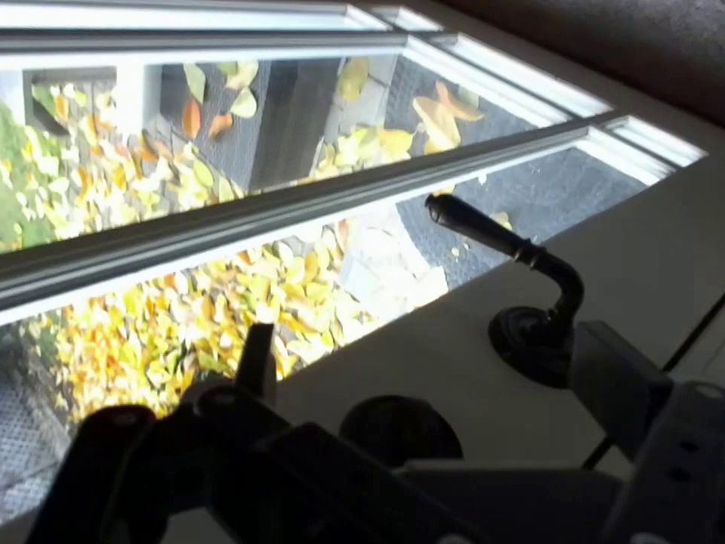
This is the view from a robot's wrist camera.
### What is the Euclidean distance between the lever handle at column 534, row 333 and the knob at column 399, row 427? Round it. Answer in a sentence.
As the crow flies, the lever handle at column 534, row 333 to the knob at column 399, row 427 is 0.14 m.

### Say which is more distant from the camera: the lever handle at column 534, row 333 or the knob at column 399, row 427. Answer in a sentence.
Looking at the lever handle at column 534, row 333 and the knob at column 399, row 427, the one further back is the lever handle.

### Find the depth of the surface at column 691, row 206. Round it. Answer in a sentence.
From where the picture was taken, the surface at column 691, row 206 is about 0.72 m away.

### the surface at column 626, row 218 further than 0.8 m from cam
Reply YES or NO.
NO

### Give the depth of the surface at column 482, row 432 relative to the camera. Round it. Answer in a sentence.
Seen from the camera, the surface at column 482, row 432 lies at a depth of 0.31 m.

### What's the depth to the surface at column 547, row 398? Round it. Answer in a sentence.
From the viewpoint of this photo, the surface at column 547, row 398 is 0.34 m away.

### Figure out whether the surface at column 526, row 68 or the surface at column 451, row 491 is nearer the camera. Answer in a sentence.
The nearer to the camera, of the surface at column 451, row 491 and the surface at column 526, row 68, is the surface at column 451, row 491.

